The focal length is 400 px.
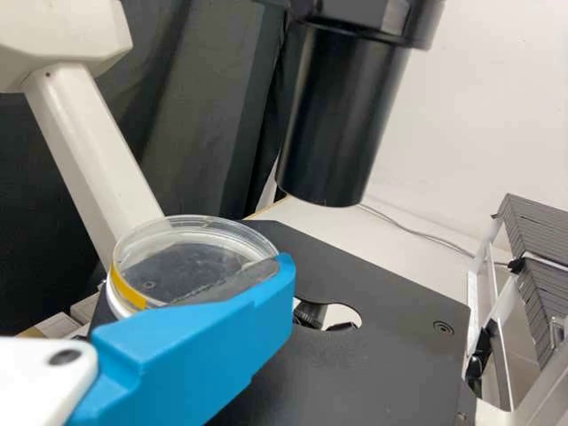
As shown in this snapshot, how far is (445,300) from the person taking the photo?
10.94 inches

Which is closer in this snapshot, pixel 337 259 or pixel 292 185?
pixel 292 185

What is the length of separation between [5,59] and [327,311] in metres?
0.247

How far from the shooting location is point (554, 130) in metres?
0.724

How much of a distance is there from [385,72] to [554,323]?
0.804 ft

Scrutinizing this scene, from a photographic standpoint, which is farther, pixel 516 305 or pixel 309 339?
pixel 516 305

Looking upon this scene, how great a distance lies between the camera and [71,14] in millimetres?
262

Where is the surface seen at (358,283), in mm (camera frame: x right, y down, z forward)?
(51, 49, 276)

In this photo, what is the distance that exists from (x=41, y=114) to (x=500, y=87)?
75.4cm

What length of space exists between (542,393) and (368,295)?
0.354 feet

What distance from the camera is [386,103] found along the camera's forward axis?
0.586ft

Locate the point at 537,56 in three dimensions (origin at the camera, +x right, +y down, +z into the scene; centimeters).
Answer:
(44.4, -27.3, 70.1)

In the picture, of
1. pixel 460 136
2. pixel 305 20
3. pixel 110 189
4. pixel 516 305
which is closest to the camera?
pixel 305 20

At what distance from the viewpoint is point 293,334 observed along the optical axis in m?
0.220

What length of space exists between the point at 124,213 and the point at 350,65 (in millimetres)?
172

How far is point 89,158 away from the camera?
0.837 ft

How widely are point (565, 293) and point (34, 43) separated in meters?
0.446

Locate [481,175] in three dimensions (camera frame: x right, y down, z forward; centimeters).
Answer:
(39.4, -7.4, 80.2)

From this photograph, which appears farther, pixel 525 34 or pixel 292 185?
pixel 525 34

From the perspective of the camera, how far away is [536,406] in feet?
0.604

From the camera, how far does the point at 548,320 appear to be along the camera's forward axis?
0.305 metres

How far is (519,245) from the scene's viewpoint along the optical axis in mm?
435

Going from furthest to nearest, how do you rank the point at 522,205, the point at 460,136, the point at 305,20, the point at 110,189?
the point at 460,136 → the point at 522,205 → the point at 110,189 → the point at 305,20
